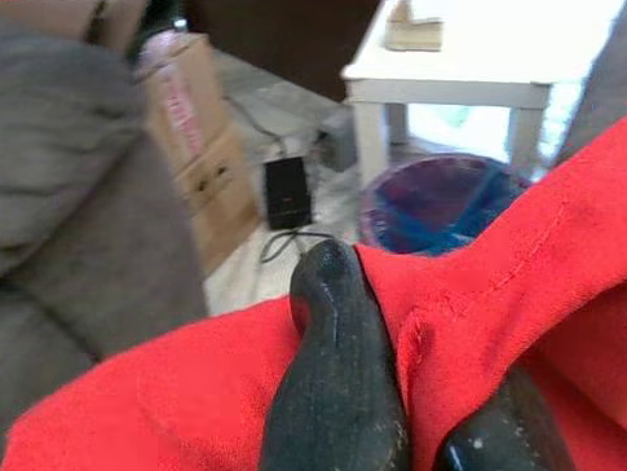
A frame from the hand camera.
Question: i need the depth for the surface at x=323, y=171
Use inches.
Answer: It's roughly 49.4 in from the lens.

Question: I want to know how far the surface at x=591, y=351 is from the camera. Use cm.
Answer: The depth is 7.2 cm.

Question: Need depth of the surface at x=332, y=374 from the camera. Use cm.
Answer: It's about 6.0 cm away.

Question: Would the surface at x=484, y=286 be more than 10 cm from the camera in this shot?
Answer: no

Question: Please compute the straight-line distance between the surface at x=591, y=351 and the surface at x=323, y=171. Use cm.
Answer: Roughly 119.5 cm in a straight line.

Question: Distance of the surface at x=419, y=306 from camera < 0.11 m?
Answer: yes

